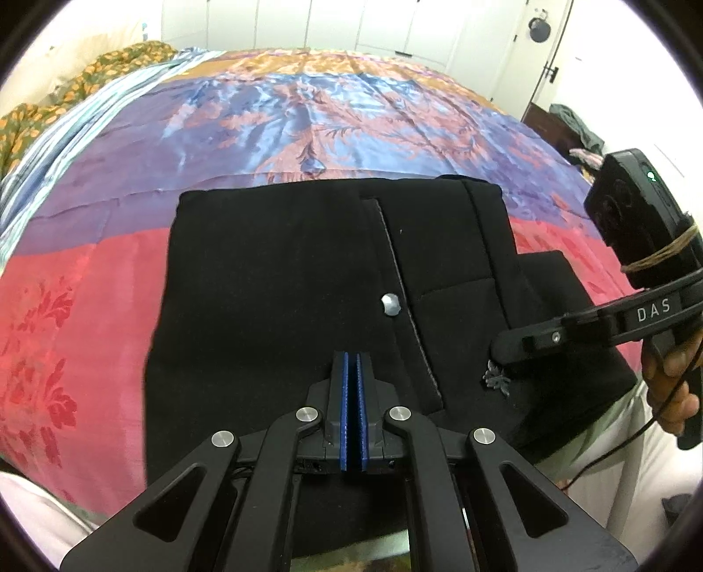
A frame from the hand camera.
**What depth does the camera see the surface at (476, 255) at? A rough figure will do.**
About 0.17 metres.

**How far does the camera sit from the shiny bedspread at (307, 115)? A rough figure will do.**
About 0.37 metres.

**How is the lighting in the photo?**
Bright, washed out in places

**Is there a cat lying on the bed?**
No, there is no cat on the bed.

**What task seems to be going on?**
Handling or folding a black garment

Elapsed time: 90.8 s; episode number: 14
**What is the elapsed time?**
90.8 s

